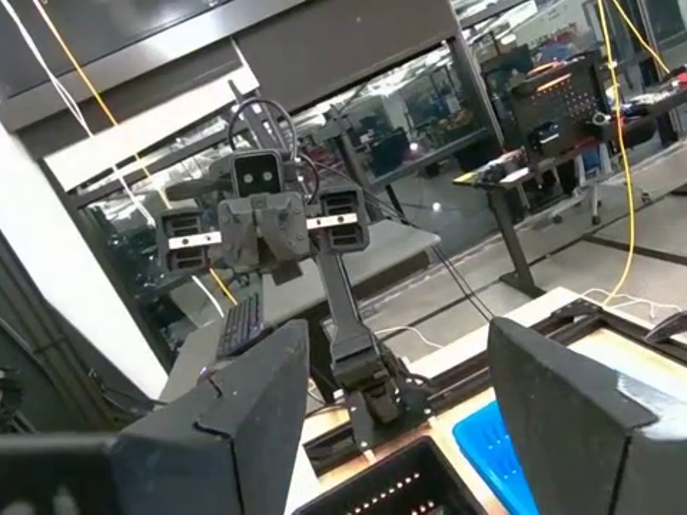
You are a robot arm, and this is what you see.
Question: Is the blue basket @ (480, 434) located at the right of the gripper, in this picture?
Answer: yes

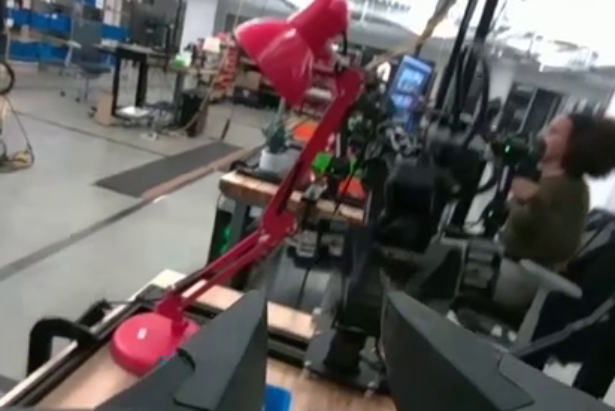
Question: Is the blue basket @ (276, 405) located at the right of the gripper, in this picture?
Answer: no

